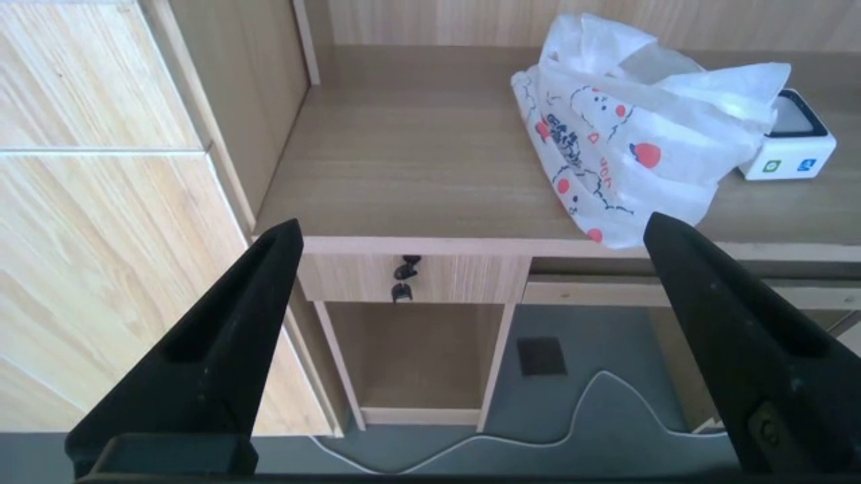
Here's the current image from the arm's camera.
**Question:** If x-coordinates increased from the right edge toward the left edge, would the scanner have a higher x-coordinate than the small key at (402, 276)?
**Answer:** No

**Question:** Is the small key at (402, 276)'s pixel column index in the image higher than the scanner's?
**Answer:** No

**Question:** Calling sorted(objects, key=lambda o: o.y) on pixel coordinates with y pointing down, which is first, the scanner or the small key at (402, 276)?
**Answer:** The scanner

